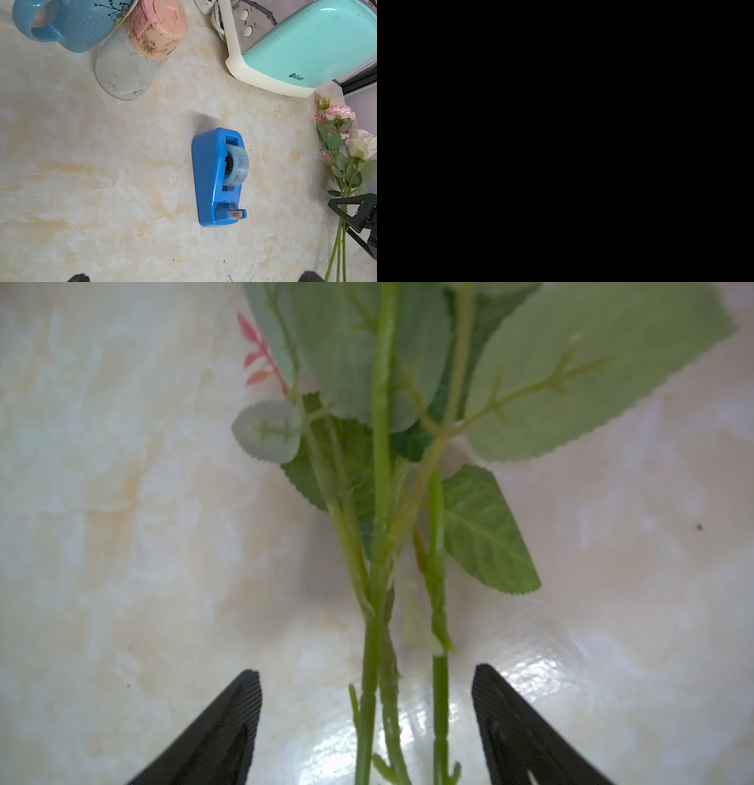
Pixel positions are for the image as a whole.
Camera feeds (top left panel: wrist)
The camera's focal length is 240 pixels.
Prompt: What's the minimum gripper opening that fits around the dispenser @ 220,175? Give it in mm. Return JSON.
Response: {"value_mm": 69}

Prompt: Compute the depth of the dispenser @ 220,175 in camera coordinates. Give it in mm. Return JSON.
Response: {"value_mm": 307}

